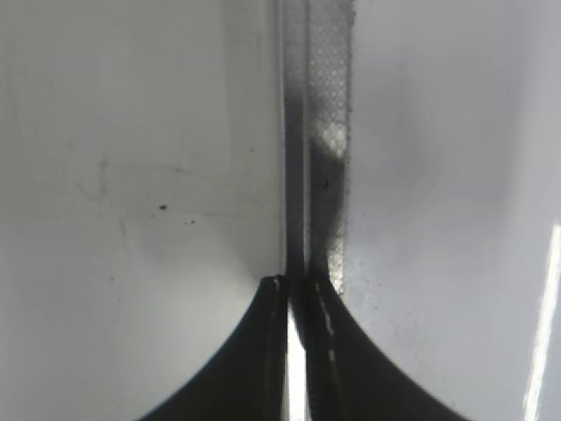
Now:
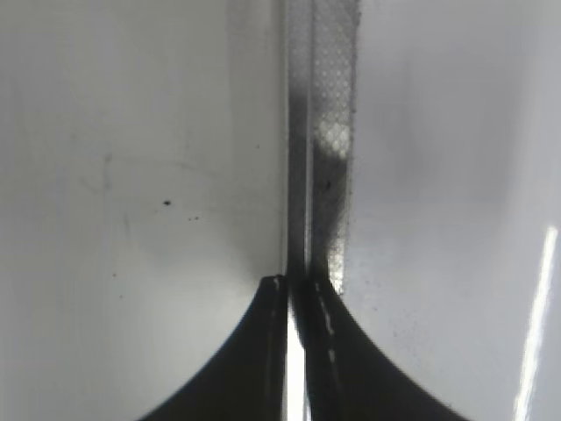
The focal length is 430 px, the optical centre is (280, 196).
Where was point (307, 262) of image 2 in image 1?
[306, 262]
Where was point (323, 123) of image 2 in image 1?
[319, 122]
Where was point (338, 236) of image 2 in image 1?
[337, 236]
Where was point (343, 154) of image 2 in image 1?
[340, 154]
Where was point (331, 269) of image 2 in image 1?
[331, 269]
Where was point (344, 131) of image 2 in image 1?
[341, 130]
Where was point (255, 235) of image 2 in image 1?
[256, 236]
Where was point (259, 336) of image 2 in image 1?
on the gripper
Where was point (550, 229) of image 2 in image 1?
[556, 227]
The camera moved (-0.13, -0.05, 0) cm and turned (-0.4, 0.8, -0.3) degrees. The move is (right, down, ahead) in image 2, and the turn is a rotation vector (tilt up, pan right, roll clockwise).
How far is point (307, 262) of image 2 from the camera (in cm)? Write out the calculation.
Match in image 1: (306, 262)
Lens distortion: small
Without the rotation = (306, 262) rotated by (0.4, -0.8, 0.3) degrees = (300, 259)
Parallax in x = 300 - 307 = -7 px, too small to triangulate
Depth by eye: about 12.0 cm
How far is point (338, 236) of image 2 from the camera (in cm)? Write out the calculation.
Match in image 1: (337, 236)
Lens distortion: small
Without the rotation = (337, 236) rotated by (0.4, -0.8, 0.3) degrees = (331, 233)
Parallax in x = 331 - 338 = -7 px, too small to triangulate
Depth by eye: about 11.7 cm
